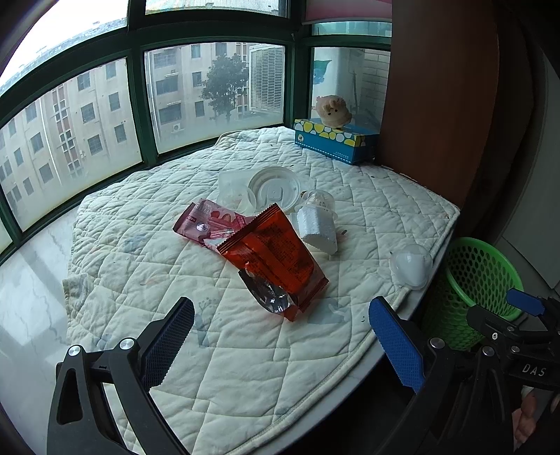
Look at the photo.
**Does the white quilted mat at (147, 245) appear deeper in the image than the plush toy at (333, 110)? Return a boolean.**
false

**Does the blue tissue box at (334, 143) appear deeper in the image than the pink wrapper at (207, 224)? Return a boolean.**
true

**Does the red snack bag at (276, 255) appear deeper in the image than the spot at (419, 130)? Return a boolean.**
false

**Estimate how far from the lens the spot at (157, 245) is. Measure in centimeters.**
Depth: 31.5 cm.

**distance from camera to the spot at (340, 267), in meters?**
Looks like 0.284 m.

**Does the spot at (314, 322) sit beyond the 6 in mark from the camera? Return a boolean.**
true

